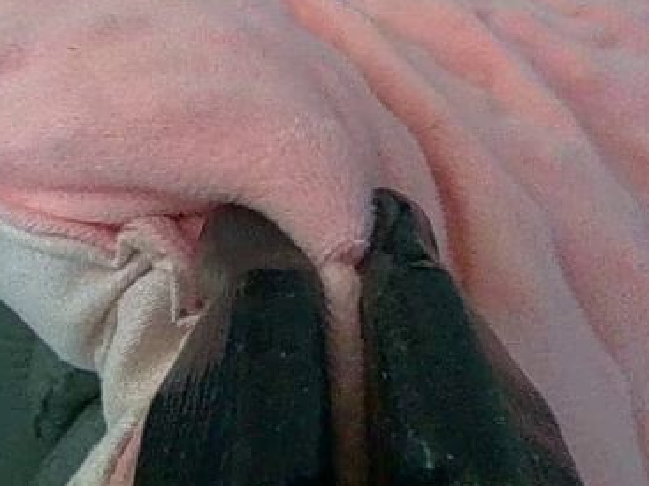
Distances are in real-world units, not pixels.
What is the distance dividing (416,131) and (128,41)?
5.4 cm

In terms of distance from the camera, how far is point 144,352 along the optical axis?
11.1 centimetres

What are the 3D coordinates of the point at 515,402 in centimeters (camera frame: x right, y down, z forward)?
(1.7, 1.4, 6.7)

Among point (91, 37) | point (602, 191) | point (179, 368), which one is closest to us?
point (179, 368)

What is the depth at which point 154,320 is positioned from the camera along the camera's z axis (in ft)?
0.358

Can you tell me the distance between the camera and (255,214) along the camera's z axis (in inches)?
3.81

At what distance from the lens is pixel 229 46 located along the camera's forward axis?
0.367 feet

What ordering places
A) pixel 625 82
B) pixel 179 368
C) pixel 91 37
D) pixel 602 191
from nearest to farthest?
pixel 179 368
pixel 91 37
pixel 602 191
pixel 625 82

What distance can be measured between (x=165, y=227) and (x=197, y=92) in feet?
0.068

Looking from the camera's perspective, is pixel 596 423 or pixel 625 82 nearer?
pixel 596 423

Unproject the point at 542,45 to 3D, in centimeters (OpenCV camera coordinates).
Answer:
(5.5, -5.0, 18.2)

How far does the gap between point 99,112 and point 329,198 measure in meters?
0.042

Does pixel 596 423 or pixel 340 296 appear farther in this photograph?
pixel 596 423

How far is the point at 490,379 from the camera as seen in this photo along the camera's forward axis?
0.217 feet

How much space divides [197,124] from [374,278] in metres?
0.038

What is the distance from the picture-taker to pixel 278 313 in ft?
0.234

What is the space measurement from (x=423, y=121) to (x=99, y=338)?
0.232ft

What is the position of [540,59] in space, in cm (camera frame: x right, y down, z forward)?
(5.3, -4.6, 17.8)

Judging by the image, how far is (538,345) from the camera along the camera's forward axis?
113 millimetres

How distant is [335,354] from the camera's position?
7.6 centimetres

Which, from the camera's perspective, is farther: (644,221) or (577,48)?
(577,48)

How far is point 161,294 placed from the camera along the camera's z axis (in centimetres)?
10.8
